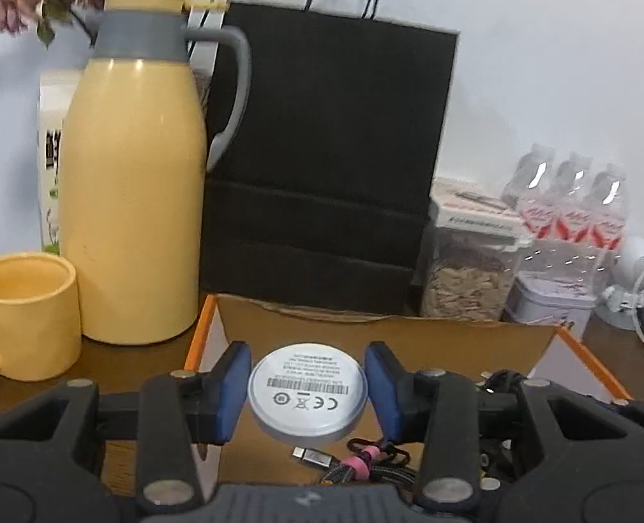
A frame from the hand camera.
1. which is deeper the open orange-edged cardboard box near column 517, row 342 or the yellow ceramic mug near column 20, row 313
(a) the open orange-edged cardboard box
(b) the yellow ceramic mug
(a)
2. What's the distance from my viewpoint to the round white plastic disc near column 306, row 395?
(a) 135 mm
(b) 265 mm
(a)
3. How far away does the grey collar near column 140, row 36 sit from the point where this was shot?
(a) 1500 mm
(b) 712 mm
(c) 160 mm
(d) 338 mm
(d)
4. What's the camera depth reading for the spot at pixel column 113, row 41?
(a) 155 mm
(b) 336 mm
(b)
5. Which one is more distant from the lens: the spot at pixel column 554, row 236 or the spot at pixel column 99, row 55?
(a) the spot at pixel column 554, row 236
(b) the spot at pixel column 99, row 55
(a)
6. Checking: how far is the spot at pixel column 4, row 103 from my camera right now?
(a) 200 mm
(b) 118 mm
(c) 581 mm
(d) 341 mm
(c)
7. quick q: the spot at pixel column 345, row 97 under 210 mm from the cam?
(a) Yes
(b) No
(b)
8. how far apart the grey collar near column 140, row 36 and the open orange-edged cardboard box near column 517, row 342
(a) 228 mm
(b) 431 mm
(b)
